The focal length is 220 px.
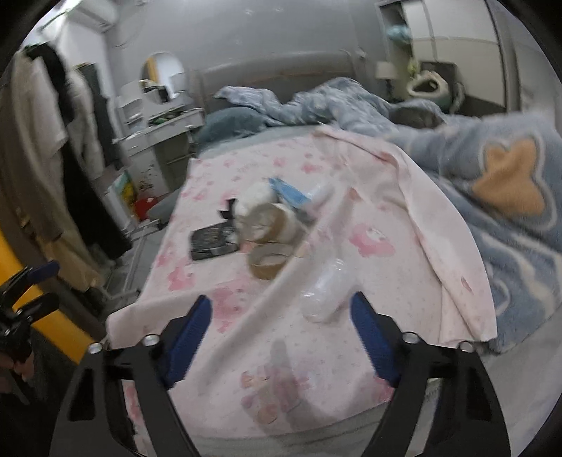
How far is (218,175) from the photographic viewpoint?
22.92 inches

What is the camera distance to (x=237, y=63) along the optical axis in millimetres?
1394

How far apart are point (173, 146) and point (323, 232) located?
6.222ft

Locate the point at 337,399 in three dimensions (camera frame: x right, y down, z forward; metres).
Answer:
(0.043, 0.122, 0.125)

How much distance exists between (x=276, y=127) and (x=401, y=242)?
1.053 metres

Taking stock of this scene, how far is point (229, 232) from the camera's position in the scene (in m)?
0.300

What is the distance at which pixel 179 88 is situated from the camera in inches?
52.07

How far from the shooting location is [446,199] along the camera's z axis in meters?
0.207

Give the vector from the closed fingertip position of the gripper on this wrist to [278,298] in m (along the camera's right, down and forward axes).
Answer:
(-0.003, 0.022, 0.070)

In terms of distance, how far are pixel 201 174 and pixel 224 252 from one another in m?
0.450

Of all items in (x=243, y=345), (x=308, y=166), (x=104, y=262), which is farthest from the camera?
(x=104, y=262)

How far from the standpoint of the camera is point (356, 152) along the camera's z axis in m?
0.399

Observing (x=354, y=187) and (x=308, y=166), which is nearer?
(x=354, y=187)

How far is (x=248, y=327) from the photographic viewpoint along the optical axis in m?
0.180

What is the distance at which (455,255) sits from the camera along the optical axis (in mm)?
176

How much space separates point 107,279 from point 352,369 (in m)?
1.332

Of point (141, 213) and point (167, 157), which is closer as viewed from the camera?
point (141, 213)

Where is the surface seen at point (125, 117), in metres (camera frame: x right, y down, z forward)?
(-1.417, -1.091, 1.375)

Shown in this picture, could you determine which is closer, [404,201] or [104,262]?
[404,201]

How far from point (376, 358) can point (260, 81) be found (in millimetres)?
1973

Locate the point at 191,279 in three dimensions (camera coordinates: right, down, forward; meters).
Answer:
(-0.116, 0.055, 0.260)

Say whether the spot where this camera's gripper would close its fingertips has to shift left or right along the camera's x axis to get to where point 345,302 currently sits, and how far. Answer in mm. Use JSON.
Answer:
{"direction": "right", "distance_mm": 59}

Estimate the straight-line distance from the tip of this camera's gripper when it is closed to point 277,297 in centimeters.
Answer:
7.3

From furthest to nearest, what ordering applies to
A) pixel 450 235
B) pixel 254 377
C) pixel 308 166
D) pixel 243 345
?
1. pixel 308 166
2. pixel 450 235
3. pixel 243 345
4. pixel 254 377

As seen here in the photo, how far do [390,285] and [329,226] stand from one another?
10.5cm

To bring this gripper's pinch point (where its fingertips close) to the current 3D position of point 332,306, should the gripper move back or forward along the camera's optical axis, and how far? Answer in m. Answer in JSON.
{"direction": "forward", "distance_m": 0.048}

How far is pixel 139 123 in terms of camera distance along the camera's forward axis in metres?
1.448
